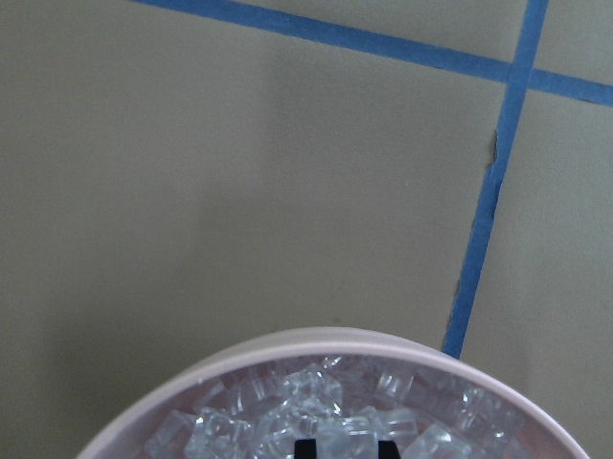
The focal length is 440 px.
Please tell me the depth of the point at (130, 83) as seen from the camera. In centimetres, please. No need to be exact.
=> 22 centimetres
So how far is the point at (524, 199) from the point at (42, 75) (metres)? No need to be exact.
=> 0.25 metres
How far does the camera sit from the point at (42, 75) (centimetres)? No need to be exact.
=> 22 centimetres
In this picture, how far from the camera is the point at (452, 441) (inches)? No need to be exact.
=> 7 inches
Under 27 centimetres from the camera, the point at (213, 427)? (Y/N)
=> Y
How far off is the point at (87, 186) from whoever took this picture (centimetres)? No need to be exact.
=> 22 centimetres
